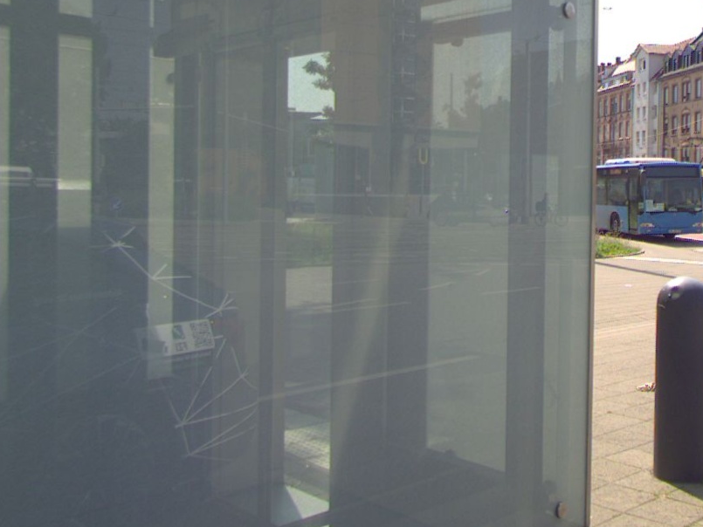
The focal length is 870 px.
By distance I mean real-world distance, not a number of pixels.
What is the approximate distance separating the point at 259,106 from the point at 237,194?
8.6 inches

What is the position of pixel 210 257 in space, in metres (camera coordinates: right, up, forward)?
(-0.32, 0.02, 2.08)

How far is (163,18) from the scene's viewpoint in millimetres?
1986

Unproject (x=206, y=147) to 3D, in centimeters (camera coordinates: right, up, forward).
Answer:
(-34, 27, 208)

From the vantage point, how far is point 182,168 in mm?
2043

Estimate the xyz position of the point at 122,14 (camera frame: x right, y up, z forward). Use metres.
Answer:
(-0.49, 0.52, 1.92)

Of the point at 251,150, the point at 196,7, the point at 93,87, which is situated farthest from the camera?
the point at 251,150

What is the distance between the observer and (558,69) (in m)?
2.88

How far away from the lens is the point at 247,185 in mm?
2150

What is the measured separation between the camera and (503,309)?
432 inches

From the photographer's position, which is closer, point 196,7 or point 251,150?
point 196,7

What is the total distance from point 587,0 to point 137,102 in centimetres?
175

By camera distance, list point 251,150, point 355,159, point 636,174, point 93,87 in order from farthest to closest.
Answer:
point 636,174, point 355,159, point 251,150, point 93,87

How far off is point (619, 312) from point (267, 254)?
9543 mm

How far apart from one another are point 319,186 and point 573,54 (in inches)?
46.2

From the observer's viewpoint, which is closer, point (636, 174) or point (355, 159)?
point (355, 159)

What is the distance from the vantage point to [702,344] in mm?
8450

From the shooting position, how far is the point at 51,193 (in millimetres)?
1849

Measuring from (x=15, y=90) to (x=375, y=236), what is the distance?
0.99 meters

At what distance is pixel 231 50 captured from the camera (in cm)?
210

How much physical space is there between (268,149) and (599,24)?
4.73 feet

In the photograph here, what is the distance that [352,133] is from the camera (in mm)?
2357

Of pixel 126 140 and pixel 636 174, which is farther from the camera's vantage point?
pixel 636 174
